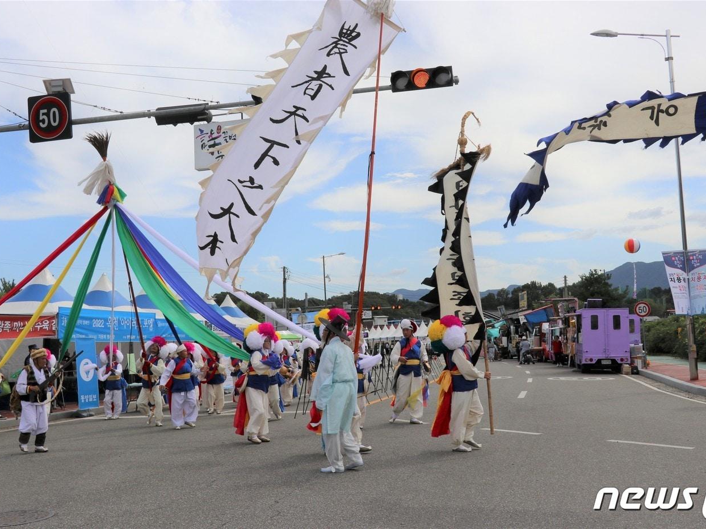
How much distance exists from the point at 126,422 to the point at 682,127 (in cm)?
1273

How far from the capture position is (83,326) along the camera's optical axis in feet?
60.1

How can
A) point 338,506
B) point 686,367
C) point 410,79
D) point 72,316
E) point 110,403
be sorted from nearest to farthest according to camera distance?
point 338,506 → point 410,79 → point 72,316 → point 110,403 → point 686,367

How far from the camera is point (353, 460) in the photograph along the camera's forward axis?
330 inches

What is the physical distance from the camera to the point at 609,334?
1038 inches

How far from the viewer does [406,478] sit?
7.68 meters

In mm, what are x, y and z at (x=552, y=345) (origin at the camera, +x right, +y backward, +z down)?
(10332, -36839, 4203)

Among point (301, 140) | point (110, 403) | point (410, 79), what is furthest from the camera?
point (110, 403)

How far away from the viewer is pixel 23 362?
20.3 meters

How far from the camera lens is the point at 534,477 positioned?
7.38 m

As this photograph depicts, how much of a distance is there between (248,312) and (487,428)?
5929cm

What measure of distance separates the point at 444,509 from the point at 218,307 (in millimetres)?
19426

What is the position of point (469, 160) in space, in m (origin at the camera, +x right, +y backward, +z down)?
(1.66, -10.14, -1.49)

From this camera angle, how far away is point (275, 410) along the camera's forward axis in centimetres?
1443

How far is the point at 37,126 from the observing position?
37.0 feet

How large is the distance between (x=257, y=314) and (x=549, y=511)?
178 feet

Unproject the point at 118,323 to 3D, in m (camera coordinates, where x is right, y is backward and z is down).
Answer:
(-6.49, -19.83, 1.63)

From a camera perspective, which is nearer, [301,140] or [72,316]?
[301,140]

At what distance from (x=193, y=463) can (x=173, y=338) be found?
45.7ft

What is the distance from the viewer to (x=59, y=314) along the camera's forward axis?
57.6 feet

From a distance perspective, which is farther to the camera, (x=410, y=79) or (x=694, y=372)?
(x=694, y=372)

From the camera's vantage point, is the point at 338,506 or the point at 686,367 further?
the point at 686,367

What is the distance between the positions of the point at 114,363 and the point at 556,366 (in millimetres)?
23847
